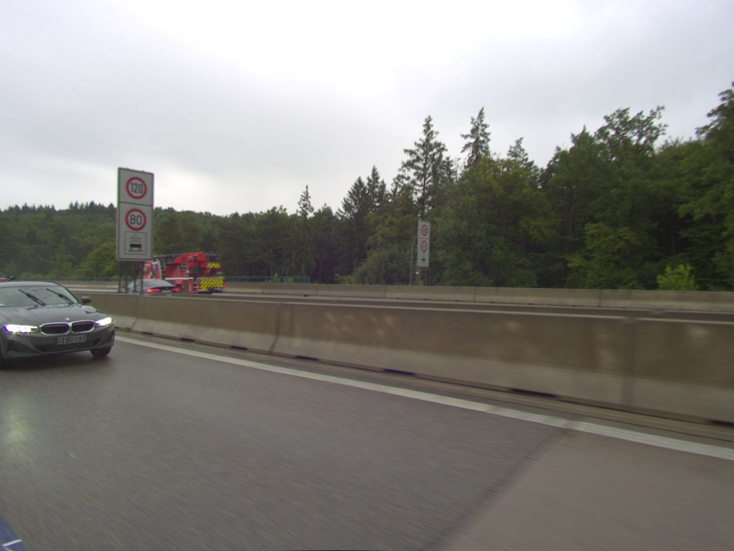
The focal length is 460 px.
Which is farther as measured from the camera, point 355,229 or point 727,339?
point 355,229

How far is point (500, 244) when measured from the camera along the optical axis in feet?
187

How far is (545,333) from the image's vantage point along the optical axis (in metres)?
5.88

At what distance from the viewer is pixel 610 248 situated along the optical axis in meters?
51.3

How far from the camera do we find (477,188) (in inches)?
2082

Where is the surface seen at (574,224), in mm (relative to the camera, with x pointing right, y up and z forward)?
(27822, 6696, 63526)

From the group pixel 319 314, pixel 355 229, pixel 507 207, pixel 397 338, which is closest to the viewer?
pixel 397 338

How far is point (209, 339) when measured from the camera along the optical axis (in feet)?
33.4

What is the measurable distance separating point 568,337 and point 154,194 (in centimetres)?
1373

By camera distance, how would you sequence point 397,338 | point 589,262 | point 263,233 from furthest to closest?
point 263,233
point 589,262
point 397,338

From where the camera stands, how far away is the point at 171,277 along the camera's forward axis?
32829 millimetres

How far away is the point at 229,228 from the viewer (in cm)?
7125

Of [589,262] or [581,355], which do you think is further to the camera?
[589,262]

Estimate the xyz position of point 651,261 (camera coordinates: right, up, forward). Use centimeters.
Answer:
(3499, 164, 5893)

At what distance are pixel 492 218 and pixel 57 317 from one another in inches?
2111

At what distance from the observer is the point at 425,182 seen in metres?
59.4

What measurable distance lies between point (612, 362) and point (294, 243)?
6994cm

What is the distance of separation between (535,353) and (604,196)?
182 ft

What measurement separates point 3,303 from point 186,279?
76.9 feet

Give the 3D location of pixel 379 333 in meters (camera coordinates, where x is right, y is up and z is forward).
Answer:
(0.19, -0.91, 7.43)

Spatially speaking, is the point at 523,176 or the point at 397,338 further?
the point at 523,176

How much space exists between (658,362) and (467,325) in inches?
88.2

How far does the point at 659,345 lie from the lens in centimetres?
522
